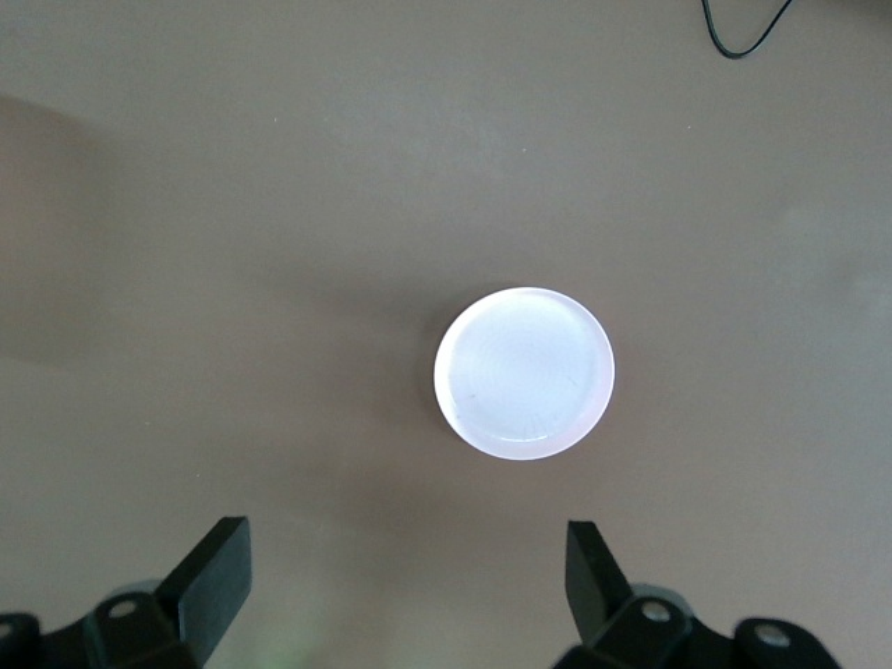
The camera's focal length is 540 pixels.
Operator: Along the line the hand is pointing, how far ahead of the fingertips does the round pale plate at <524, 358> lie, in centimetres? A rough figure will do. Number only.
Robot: 40
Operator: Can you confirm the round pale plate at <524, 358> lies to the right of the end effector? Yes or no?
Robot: Yes
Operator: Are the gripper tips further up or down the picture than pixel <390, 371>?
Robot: Down
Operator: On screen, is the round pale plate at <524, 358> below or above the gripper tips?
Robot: Above
